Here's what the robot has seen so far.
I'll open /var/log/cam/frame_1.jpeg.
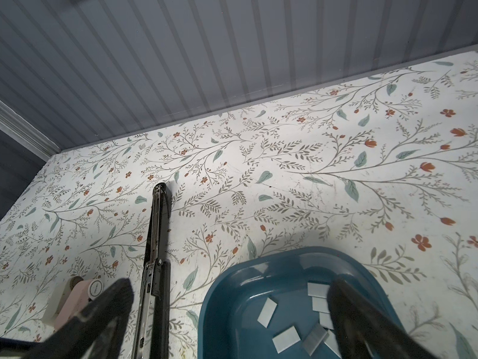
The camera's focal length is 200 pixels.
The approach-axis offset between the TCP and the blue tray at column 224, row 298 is 77 millimeters.
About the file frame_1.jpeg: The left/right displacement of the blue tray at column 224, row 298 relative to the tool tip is 5 millimeters to the left.
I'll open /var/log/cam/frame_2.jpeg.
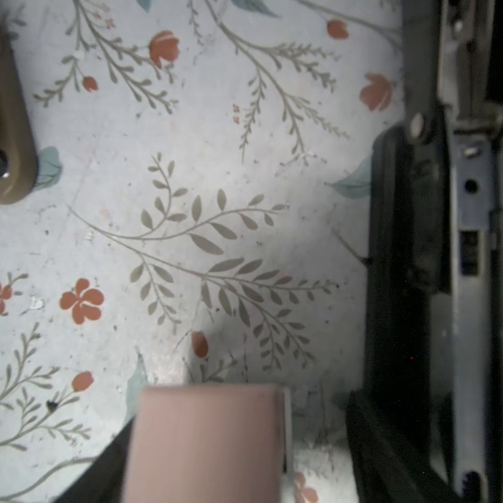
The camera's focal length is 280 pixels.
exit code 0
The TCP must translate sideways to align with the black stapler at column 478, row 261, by 56 millimeters to the right.
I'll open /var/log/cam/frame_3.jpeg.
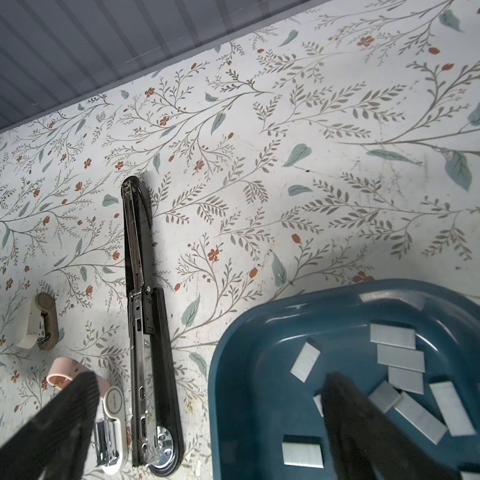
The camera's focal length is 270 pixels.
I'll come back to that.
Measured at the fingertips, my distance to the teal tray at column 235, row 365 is 115 millimeters.
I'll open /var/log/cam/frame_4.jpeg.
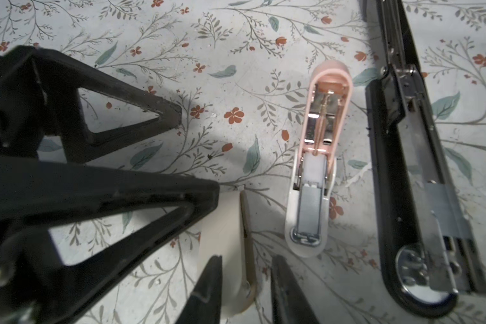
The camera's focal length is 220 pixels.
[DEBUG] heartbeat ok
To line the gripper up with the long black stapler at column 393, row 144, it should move 105 millimeters to the right and 20 millimeters up.
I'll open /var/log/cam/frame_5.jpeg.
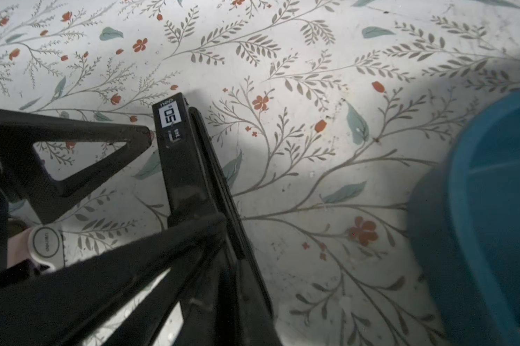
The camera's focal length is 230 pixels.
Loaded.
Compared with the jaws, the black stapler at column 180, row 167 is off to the left.
